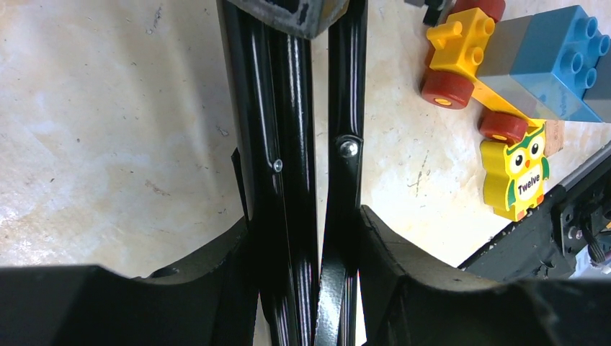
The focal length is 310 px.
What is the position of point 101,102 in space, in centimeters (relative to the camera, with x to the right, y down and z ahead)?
(-8.2, -2.8, 12.2)

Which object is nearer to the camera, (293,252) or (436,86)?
(293,252)

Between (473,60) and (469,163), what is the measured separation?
0.294ft

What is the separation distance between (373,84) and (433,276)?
13.0 centimetres

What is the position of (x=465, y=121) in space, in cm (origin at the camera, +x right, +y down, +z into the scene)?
(10.8, -3.6, 21.6)

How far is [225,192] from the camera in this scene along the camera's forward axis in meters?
0.15

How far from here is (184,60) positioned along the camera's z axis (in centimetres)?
13.1

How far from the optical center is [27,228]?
120 millimetres

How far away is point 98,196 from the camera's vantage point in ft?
0.42

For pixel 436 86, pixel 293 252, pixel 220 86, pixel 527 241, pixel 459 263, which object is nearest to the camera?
pixel 293 252

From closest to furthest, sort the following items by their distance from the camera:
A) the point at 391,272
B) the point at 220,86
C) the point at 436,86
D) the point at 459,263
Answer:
the point at 391,272
the point at 220,86
the point at 436,86
the point at 459,263

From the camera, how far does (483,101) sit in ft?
0.66

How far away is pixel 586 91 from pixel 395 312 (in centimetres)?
15.4

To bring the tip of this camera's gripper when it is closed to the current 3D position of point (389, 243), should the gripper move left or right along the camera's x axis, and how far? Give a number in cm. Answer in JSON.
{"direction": "right", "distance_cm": 2.5}

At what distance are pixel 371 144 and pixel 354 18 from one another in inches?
3.90

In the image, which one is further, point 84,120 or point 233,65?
point 84,120

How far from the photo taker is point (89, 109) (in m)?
0.12

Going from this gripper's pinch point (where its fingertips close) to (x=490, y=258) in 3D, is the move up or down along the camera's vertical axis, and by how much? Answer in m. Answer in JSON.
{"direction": "down", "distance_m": 0.053}

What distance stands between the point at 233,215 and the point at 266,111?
0.08 m

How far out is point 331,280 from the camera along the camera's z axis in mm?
121

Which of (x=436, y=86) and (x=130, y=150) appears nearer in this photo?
(x=130, y=150)

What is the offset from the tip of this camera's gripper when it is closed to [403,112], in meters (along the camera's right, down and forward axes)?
(0.056, -0.056, 0.040)

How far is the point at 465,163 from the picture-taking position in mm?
226

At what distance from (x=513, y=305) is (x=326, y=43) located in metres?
0.13

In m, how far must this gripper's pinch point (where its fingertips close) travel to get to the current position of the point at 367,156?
0.06

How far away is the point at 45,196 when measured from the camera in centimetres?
12.0

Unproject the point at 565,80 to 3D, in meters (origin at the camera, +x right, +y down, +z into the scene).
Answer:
(0.118, -0.043, 0.142)
